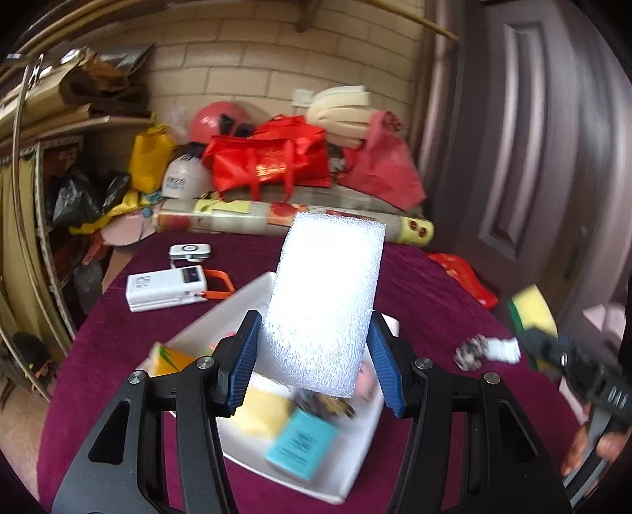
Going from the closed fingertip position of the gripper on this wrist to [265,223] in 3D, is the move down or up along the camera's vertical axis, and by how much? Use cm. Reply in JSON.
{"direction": "up", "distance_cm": 13.3}

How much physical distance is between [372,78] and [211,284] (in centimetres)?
112.7

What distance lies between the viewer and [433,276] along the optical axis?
625mm

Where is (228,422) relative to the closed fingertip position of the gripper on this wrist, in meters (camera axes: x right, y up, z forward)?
(-0.093, -0.148, 0.085)

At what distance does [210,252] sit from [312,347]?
512 millimetres

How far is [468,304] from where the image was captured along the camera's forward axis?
51.8 cm

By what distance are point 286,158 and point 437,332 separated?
61.0 cm

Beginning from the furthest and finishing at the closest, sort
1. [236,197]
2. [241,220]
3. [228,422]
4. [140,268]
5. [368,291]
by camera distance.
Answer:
[236,197]
[241,220]
[140,268]
[228,422]
[368,291]

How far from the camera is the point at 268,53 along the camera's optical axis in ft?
2.52

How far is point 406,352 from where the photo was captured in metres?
0.08

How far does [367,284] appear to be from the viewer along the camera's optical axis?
112 mm

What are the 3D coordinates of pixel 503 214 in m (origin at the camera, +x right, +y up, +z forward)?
(0.711, 0.165, 0.694)

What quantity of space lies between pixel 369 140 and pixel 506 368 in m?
0.75

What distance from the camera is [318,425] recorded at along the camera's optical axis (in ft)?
0.69

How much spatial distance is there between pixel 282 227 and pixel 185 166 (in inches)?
17.52

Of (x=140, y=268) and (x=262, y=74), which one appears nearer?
(x=140, y=268)

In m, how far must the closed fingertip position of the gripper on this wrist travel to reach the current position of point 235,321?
0.28

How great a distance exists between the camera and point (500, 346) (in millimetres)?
348

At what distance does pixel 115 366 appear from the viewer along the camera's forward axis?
22.5 centimetres

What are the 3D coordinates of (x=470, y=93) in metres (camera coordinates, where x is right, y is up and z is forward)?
(0.629, 0.660, 0.644)

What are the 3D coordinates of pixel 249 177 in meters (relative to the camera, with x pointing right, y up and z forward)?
(-0.190, 0.244, 0.684)

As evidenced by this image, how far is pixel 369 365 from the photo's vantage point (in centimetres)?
29.1

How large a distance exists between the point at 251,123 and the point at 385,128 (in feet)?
1.57

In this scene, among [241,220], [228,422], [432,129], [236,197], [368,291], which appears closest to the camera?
[368,291]

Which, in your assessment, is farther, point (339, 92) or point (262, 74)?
point (262, 74)

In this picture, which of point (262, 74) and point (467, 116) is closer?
point (467, 116)

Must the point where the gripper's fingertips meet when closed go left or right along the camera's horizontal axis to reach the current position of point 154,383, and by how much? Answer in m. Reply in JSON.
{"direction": "left", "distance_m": 0.057}
